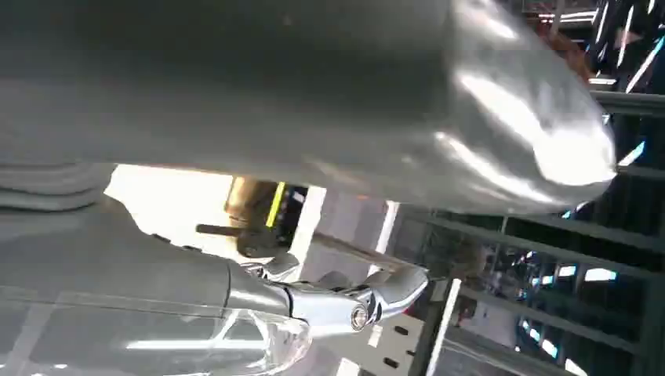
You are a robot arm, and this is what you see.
Prompt: Is point (391, 354) set back farther from the camera than point (203, 179)? Return a boolean.
Response: True

Prompt: Looking at this photo, what's the depth of point (271, 218), in inches? Round it.
Response: 20 in.

Prompt: distance from point (271, 218) to point (391, 354), in inches? Round it.
Response: 30 in.

